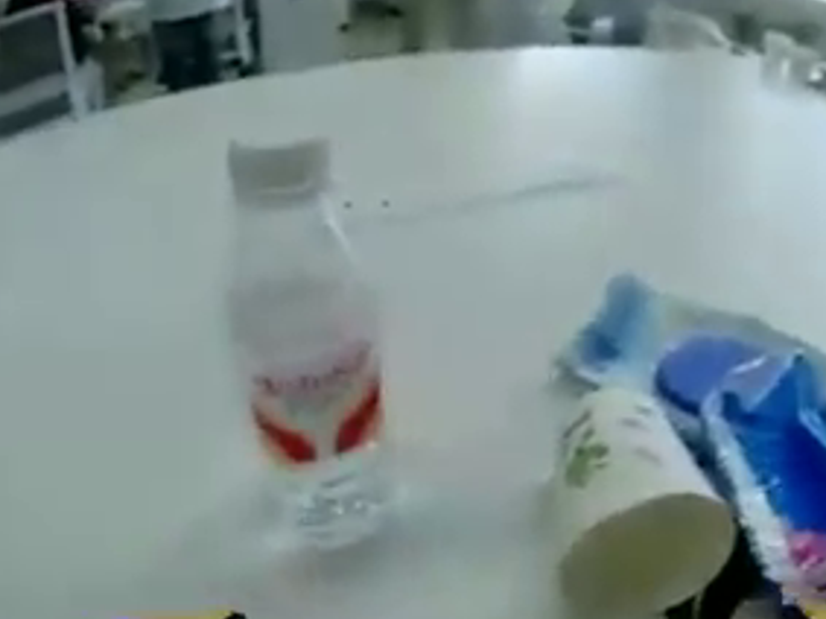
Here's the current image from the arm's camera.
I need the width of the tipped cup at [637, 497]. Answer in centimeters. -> approximately 6.2 centimeters
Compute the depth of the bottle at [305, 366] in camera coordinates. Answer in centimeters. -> approximately 19.0 centimeters
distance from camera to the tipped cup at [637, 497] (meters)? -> approximately 0.206 meters
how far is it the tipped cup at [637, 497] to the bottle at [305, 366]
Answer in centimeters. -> approximately 12.0 centimeters
